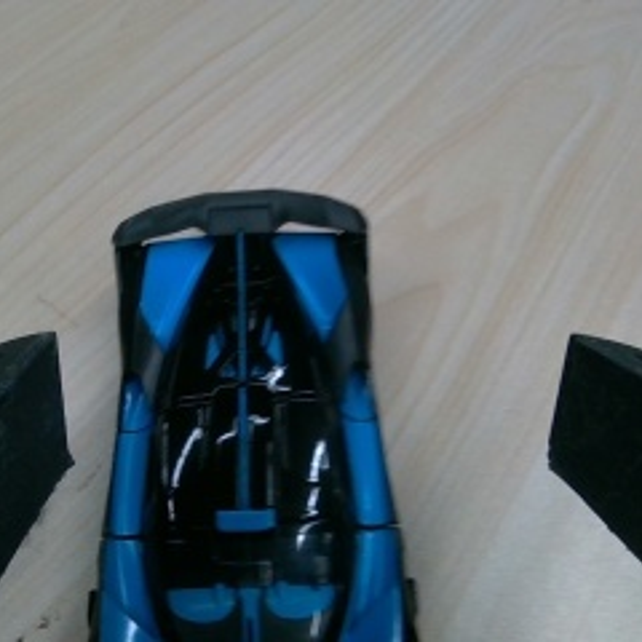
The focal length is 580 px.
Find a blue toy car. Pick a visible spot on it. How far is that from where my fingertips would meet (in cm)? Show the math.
Where the fingertips would meet: pixel (306, 359), depth ≈ 11.4 cm
Blue toy car: pixel (250, 555), depth ≈ 11.7 cm
Ahead = object depth − fingertip depth = 11.7 − 11.4 = 0.3 cm
Right of the fingertips ≈ -1.1 cm
Down from the fingertips ≈ 4.0 cm
Distance = √(ahead² + right² + down²) = √(0.3² + (-1.1)² + 4.0²) = 4.2 cm
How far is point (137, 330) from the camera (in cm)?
14.0
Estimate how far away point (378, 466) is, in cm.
12.4
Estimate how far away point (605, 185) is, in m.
0.20
